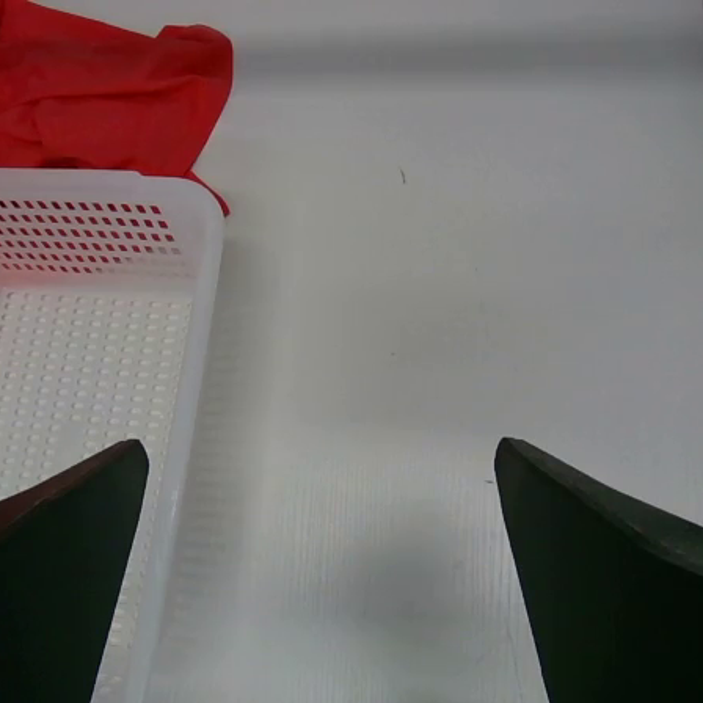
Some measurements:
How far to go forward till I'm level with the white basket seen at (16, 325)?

Around 26.9 cm forward.

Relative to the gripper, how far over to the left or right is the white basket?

24.8 cm left or so.

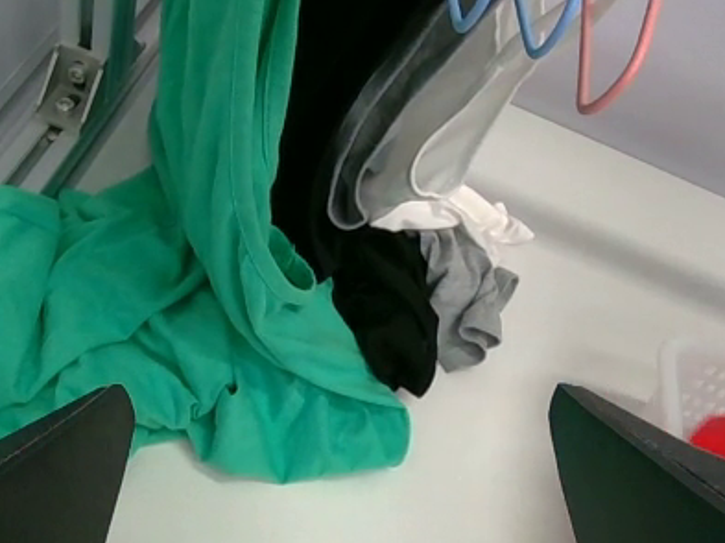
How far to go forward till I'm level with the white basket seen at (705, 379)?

Around 20.5 cm forward.

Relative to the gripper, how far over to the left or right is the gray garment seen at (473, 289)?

9.5 cm right or so.

